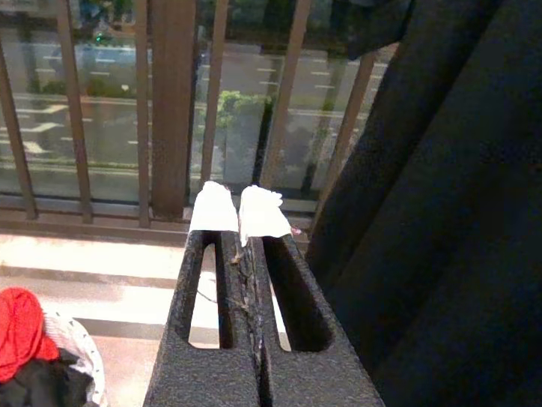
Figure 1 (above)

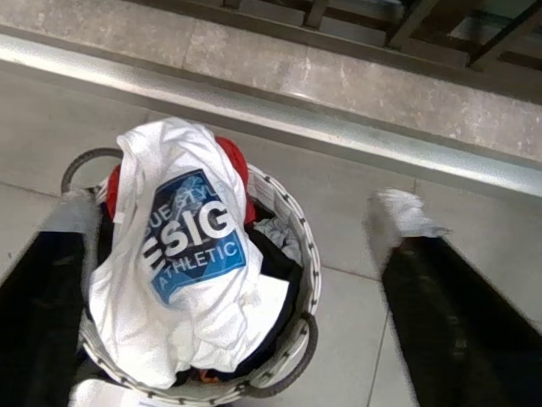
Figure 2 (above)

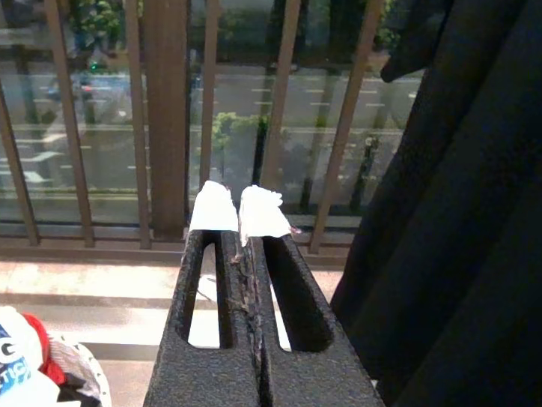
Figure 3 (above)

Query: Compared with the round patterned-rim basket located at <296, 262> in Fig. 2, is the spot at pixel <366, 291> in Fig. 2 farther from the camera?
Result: Yes.
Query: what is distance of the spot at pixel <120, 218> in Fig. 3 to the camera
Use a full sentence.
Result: The spot at pixel <120, 218> in Fig. 3 sits 109 cm from the camera.
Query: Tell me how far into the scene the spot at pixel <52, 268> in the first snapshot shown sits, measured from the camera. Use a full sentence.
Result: The spot at pixel <52, 268> in the first snapshot shown lies at roughly 103 cm from the camera.
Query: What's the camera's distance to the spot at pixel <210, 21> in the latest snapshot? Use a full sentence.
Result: Along the camera's viewing axis, the spot at pixel <210, 21> in the latest snapshot is 82 cm out.
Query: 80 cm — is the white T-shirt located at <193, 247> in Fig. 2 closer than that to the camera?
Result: Yes.
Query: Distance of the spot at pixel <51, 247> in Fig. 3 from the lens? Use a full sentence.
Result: As far as I can tell, the spot at pixel <51, 247> in Fig. 3 is 107 cm from the camera.
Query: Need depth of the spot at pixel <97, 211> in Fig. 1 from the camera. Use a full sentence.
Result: The z-distance from the camera to the spot at pixel <97, 211> in Fig. 1 is 108 cm.
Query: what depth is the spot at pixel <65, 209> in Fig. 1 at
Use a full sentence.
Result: The spot at pixel <65, 209> in Fig. 1 appears at a camera distance of 107 cm.
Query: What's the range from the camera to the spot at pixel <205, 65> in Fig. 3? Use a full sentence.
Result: The camera is separated from the spot at pixel <205, 65> in Fig. 3 by 87 cm.
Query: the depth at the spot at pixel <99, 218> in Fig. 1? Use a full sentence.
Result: The spot at pixel <99, 218> in Fig. 1 sits 109 cm from the camera.
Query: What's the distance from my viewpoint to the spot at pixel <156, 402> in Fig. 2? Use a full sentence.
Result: The distance between the lens and the spot at pixel <156, 402> in Fig. 2 is 72 cm.
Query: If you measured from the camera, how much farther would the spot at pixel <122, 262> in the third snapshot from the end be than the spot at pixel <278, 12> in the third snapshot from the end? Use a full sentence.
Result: Along the optical axis, the spot at pixel <122, 262> in the third snapshot from the end is offset behind the spot at pixel <278, 12> in the third snapshot from the end by 22 cm.
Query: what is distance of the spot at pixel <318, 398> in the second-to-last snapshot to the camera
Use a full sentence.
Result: As far as I can tell, the spot at pixel <318, 398> in the second-to-last snapshot is 99 cm from the camera.
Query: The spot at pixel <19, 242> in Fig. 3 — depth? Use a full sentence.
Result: The spot at pixel <19, 242> in Fig. 3 is at a depth of 107 cm.
